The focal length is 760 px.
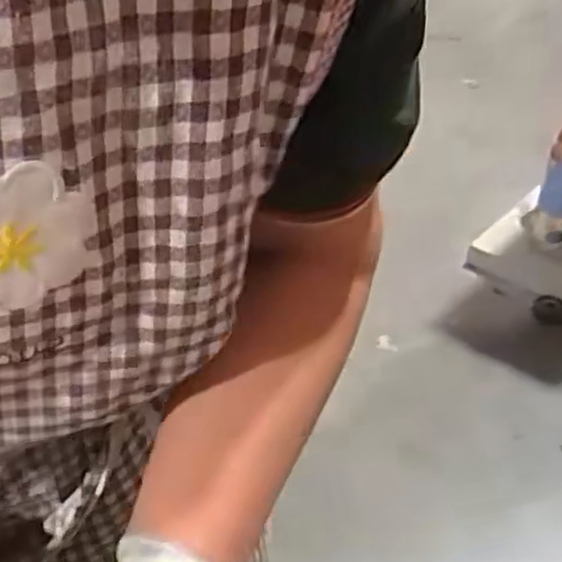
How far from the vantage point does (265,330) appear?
1.021 ft

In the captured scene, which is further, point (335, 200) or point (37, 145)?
point (335, 200)

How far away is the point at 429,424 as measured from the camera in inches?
55.70

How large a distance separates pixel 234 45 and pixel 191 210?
0.050 meters

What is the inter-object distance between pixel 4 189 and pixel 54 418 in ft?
0.359

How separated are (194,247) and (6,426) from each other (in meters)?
0.105

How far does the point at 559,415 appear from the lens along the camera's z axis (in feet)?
4.498

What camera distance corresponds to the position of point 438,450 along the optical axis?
4.532 feet

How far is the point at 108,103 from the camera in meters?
0.199

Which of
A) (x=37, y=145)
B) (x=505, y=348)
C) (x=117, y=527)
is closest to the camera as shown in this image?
(x=37, y=145)

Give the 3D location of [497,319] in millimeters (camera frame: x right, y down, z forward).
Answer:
(428, 79, 1554)

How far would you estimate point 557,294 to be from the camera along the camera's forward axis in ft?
5.040

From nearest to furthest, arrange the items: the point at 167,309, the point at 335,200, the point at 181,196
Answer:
the point at 181,196 → the point at 167,309 → the point at 335,200

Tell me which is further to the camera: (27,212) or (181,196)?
(181,196)

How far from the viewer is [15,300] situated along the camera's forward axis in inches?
8.59

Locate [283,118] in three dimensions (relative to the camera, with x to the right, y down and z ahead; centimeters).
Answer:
(0.0, -5.1, 24.6)

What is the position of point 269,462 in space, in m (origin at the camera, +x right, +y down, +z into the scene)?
(-0.005, 0.074, 0.303)

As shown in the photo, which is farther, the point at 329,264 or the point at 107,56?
the point at 329,264

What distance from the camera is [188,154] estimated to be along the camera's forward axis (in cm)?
21.7

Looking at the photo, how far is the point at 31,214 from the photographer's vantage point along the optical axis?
7.96 inches

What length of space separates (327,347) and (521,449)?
1110mm

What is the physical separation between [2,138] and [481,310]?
4.841 ft
